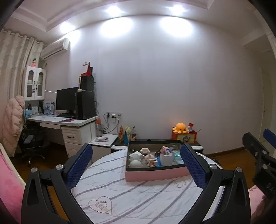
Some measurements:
**Question:** How distant is the pink figurine at x=150, y=160 from pixel x=69, y=161?
**Answer:** about 0.33 m

**Question:** How distant is the round table at x=131, y=194 from the white cup at x=165, y=158?
**Answer:** about 0.20 m

**Question:** How distant is the orange plush at x=180, y=127 from the pale round ball at x=135, y=163?
**Answer:** about 1.07 m

**Question:** How distant is the pink box at x=156, y=173 from the white desk at x=69, y=124?
**Answer:** about 1.11 m

**Question:** How distant is the monitor at x=66, y=101 from pixel x=213, y=72?
**Answer:** about 2.41 m

**Question:** How distant is pixel x=218, y=63 from pixel x=216, y=96?
**Answer:** about 0.59 m

**Question:** Which is nearer in depth, the pink box at x=156, y=173 or the pink figurine at x=150, y=160?
**Answer:** the pink box

**Question:** Tell me how far it is between pixel x=160, y=41 and pixel x=215, y=84.
**Answer:** about 1.11 m

